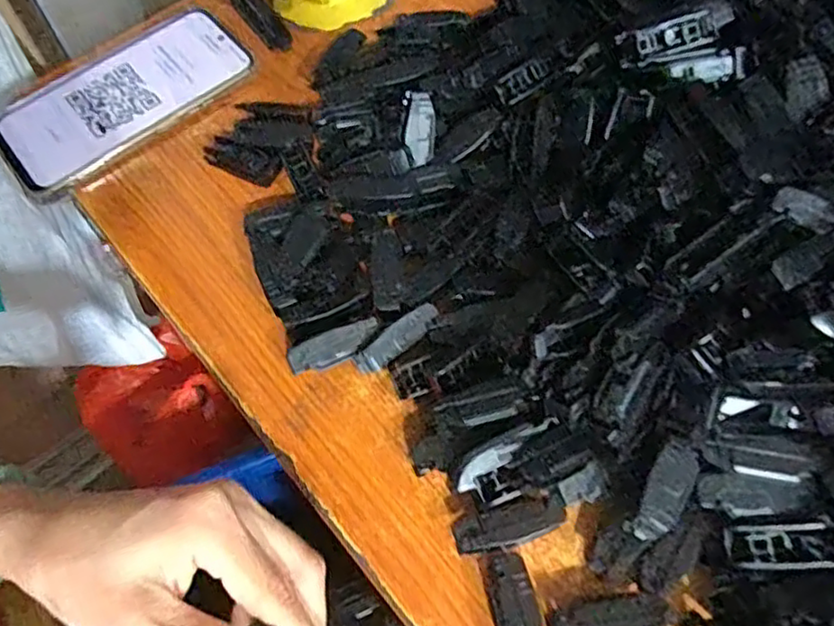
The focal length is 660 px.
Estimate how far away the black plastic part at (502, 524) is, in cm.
29.2
